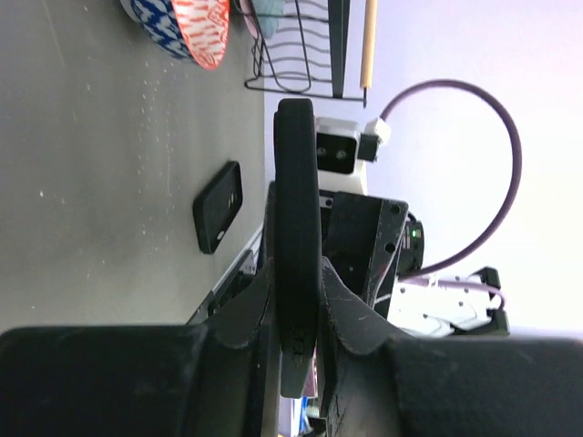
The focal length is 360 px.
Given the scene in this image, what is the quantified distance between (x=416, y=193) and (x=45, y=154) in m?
0.68

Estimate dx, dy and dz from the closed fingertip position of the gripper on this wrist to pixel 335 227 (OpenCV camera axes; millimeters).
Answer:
(31, -13, 143)

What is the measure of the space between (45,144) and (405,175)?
26.20 inches

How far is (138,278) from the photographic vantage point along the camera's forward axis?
30.5cm

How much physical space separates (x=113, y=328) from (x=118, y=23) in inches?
11.45

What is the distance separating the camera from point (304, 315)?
10.1cm

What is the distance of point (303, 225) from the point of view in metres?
0.10

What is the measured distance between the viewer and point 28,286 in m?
0.20

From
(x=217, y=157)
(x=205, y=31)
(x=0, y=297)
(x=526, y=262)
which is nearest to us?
(x=0, y=297)

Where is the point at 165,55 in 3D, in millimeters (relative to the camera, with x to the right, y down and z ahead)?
(-120, -149, 323)

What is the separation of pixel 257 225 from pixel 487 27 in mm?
570

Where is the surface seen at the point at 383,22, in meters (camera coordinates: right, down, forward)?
(0.168, -0.377, 0.676)

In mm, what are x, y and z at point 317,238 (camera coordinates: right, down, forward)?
(6, 6, 101)

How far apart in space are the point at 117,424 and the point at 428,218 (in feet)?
2.61

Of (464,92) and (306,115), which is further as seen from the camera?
(464,92)

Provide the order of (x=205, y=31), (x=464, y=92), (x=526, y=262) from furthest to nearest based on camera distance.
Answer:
(x=526, y=262) > (x=464, y=92) > (x=205, y=31)

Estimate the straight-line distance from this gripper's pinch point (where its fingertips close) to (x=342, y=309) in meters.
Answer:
0.06

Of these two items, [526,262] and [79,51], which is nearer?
[79,51]

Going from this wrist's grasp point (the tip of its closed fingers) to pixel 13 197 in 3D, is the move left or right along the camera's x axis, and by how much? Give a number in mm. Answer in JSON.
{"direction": "left", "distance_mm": 148}

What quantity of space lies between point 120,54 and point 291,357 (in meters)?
0.26

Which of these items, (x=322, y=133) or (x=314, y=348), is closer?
(x=314, y=348)

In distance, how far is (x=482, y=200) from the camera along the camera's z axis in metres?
0.74

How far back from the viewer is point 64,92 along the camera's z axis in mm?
211

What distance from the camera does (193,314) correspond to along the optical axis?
1.400ft

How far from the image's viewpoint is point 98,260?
25.1 centimetres

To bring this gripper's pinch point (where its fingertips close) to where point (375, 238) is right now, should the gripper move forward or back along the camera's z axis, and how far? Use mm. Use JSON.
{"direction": "forward", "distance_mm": 124}

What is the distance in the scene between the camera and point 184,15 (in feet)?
1.00
